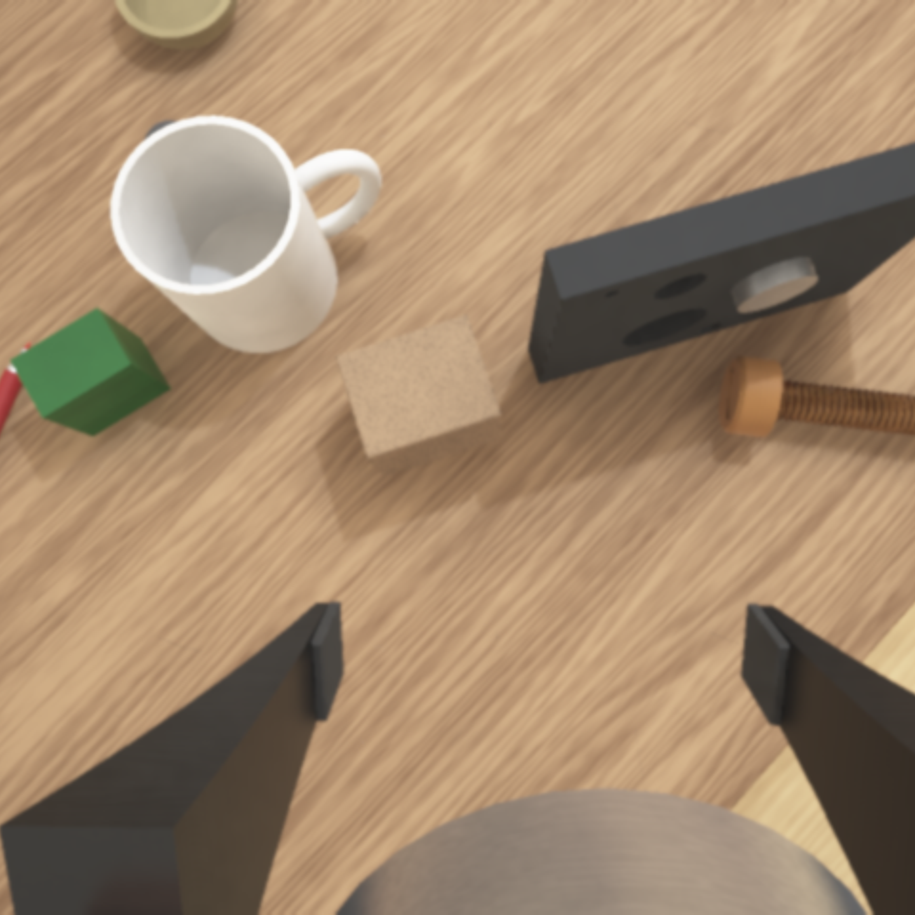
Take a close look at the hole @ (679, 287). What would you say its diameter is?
about 22 millimetres

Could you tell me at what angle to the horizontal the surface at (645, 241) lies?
about 0 degrees

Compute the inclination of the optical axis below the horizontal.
about 81 degrees

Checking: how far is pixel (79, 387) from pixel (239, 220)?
about 124 millimetres

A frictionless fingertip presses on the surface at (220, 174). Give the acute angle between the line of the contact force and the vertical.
about 90 degrees

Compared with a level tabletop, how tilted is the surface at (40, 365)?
about 0 degrees

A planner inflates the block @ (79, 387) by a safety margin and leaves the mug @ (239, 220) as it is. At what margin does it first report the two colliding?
about 30 millimetres

